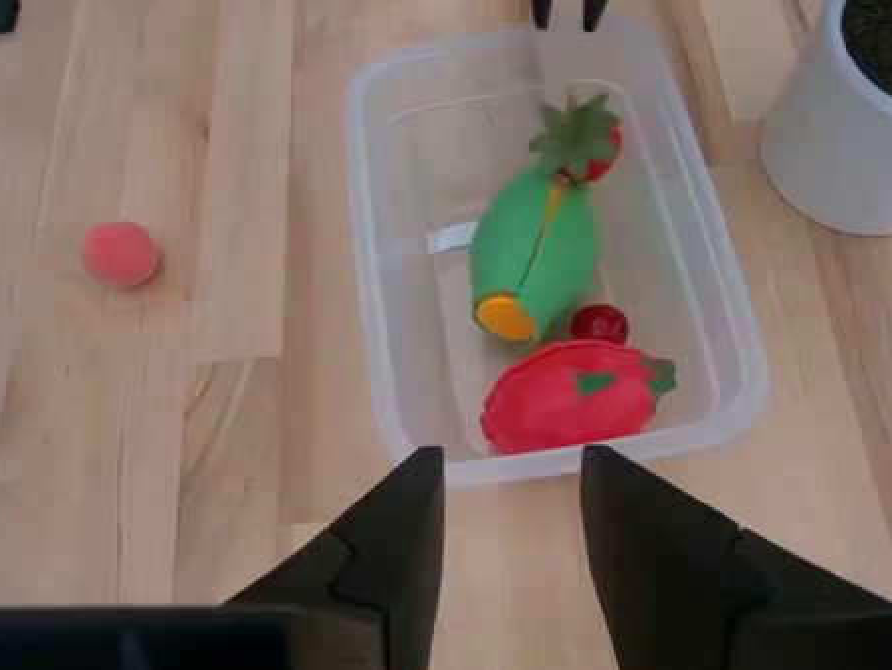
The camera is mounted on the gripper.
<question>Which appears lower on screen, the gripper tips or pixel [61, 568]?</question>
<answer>In the photo, pixel [61, 568] appears lower than the gripper tips.</answer>
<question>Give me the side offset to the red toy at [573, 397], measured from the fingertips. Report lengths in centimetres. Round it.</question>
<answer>My estimate is 3 cm to the right.</answer>
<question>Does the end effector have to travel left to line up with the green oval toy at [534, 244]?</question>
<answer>No</answer>
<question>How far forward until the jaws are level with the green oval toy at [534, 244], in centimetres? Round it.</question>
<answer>I'd say 16 cm.</answer>
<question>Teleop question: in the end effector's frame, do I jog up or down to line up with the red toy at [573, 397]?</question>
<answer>Move the gripper down.</answer>
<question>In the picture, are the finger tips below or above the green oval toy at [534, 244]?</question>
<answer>In the picture, the finger tips are below the green oval toy at [534, 244].</answer>
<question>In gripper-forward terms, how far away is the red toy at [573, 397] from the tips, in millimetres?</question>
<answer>Approx. 118 mm.</answer>
